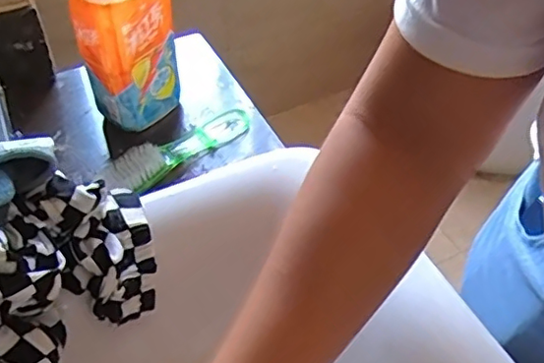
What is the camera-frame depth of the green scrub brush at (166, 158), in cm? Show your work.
Edge pixels: (108, 187), (244, 110)
Physical size across the line of sight ≈ 16.8 cm
Size in the image = sqrt((244 - 108)^2 + (187 - 110)^2) = 156 px
Focal length ≈ 600 px
Distance from the camera = focal length * physical size / size in the image = 600 * 16.8 / 156 = 64.6 cm
